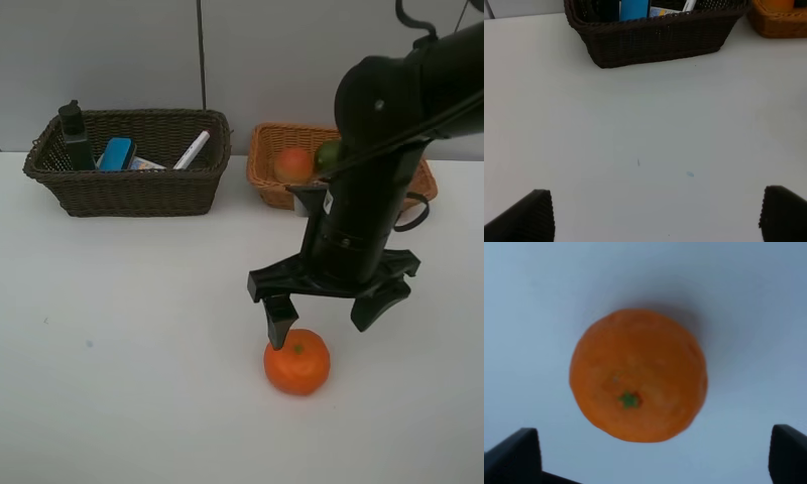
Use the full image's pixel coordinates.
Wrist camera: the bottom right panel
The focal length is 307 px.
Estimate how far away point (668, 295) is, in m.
0.183
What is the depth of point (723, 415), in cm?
21.8
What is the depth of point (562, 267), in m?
0.181
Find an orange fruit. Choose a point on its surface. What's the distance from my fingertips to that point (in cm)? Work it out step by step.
Where the fingertips would meet: pixel (652, 440), depth ≈ 12.0 cm
Orange fruit: pixel (638, 376), depth ≈ 14.7 cm
Ahead = object depth - fingertip depth = 14.7 - 12.0 = 2.7 cm
Right of the fingertips ≈ -0.7 cm
Down from the fingertips ≈ -2.4 cm
Distance = √(ahead² + right² + down²) = √(2.7² + (-0.7)² + (-2.4)²) = 3.7 cm
